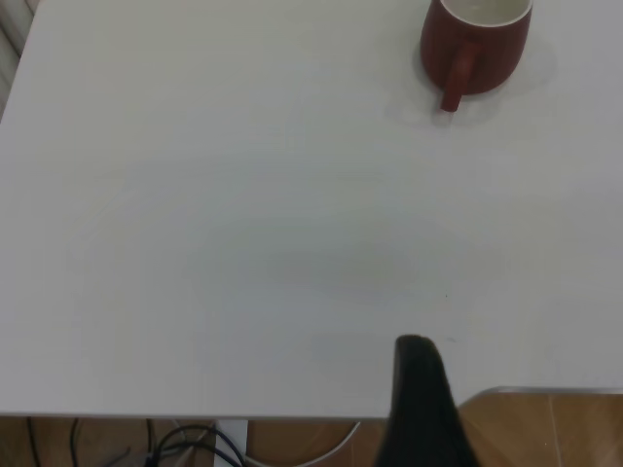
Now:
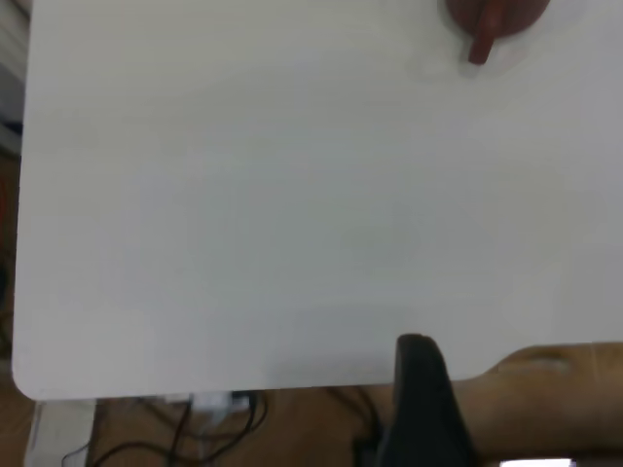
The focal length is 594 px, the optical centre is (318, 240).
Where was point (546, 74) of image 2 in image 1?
[514, 130]
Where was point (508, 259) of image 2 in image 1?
[475, 295]
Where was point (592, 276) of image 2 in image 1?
[560, 319]
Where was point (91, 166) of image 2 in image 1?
[55, 175]
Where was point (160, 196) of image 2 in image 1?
[121, 208]
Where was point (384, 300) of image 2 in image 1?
[344, 328]
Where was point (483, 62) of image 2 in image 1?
[454, 110]
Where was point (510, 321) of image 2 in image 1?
[475, 359]
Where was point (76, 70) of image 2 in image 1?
[59, 89]
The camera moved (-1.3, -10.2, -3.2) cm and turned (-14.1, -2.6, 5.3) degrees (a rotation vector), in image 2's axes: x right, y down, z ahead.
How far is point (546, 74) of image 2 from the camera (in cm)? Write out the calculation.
Match in image 1: (514, 130)
Lens distortion: small
With the camera's turn undone = (514, 130) rotated by (14.1, 2.6, -5.3) degrees = (543, -57)
Shift in y = -57 - 74 = -131 px
Pixels from centre = -57 - 240 = -297 px
Depth = (focal length × move down - pixels from centre × move ahead) / shift = (594 × (-10.2) - (-297) × (-3.2)) / (-131) = (-6058.8 - 950.4) / (-131) = -7009.2 / (-131) = 53.5 cm
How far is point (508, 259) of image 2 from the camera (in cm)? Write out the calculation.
Match in image 1: (475, 295)
Lens distortion: small
With the camera's turn undone = (475, 295) rotated by (14.1, 2.6, -5.3) degrees = (504, 131)
Shift in y = 131 - 259 = -128 px
Pixels from centre = 131 - 240 = -109 px
Depth = (focal length × move down - pixels from centre × move ahead) / shift = (594 × (-10.2) - (-109) × (-3.2)) / (-128) = (-6058.8 - 348.8) / (-128) = -6407.6 / (-128) = 50.1 cm
